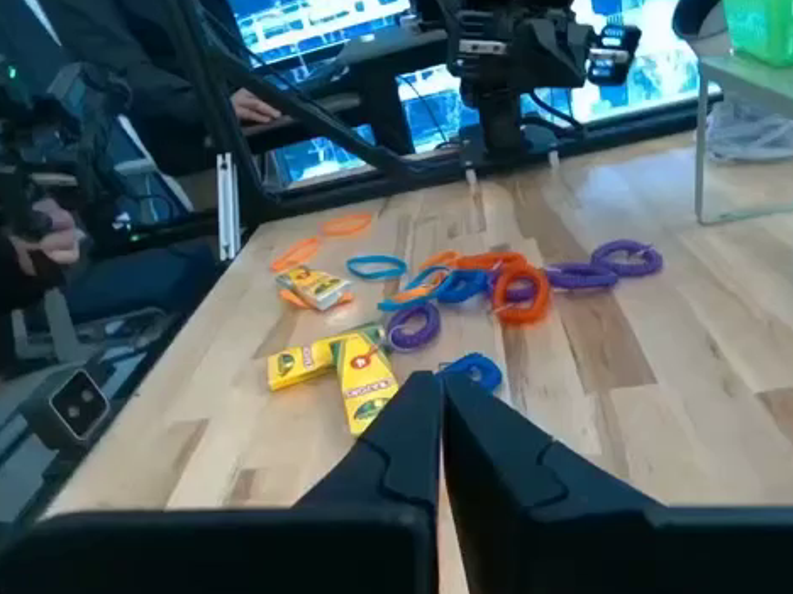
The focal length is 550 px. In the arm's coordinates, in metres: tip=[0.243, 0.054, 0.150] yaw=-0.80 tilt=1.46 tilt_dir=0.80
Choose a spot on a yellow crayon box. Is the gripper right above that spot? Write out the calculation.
Yellow crayon box: pixel (300, 364)
Where the gripper would land: below the picture
Gap right in the picture ~ -0.132 m
Gap up in the picture ~ 0.263 m
Picture right, in the arm's axes = (cos(yaw), sin(yaw)) = (cos(-0.80), sin(-0.80)) = (0.697, -0.717)
Picture up, in the arm's axes = (-sin(yaw), cos(yaw)) = (0.717, 0.697)
Move = gap right * picture right + gap up * picture up = -0.132 * (0.697, -0.717) + 0.263 * (0.717, 0.697) = (0.097, 0.278) m
Goal = tip + move = (0.243, 0.054) + (0.097, 0.278) = (0.340, 0.332) m
Length of the move = sqrt(0.097**2 + 0.278**2) = 0.294 m
Lined up (within 0.02 m)? 0.294 >= 0.02, so no
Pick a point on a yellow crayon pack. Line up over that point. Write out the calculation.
Yellow crayon pack: pixel (368, 381)
Where the gripper would land: below the picture
Gap right in the picture ~ -0.074 m
Gap up in the picture ~ 0.215 m
Picture right, in the arm's axes = (cos(yaw), sin(yaw)) = (cos(-0.80), sin(-0.80)) = (0.697, -0.717)
Picture up, in the arm's axes = (-sin(yaw), cos(yaw)) = (0.717, 0.697)
Move = gap right * picture right + gap up * picture up = -0.074 * (0.697, -0.717) + 0.215 * (0.717, 0.697) = (0.103, 0.203) m
Goal = tip + move = (0.243, 0.054) + (0.103, 0.203) = (0.346, 0.257) m
Length of the move = sqrt(0.103**2 + 0.203**2) = 0.228 m
Lined up to begin with (within 0.02 m)? 0.228 >= 0.02, so no
